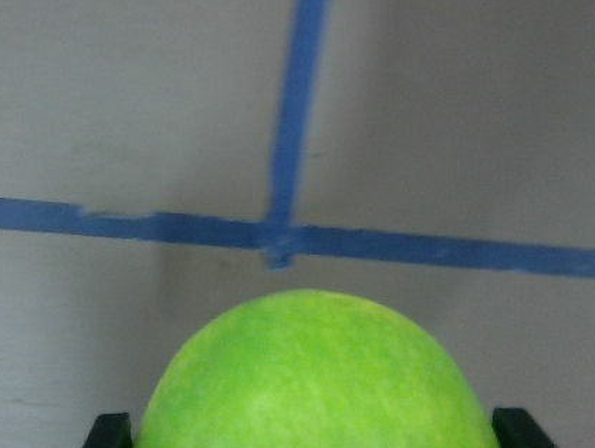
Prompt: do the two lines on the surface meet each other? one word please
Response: yes

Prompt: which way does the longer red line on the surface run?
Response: it's blue, and runs roughly left to right

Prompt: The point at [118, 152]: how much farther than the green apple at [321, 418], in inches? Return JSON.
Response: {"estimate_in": 3.0}

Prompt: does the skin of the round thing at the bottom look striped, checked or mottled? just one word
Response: mottled

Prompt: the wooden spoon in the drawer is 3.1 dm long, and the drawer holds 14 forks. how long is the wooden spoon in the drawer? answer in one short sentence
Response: the wooden spoon is 3.1 dm long.

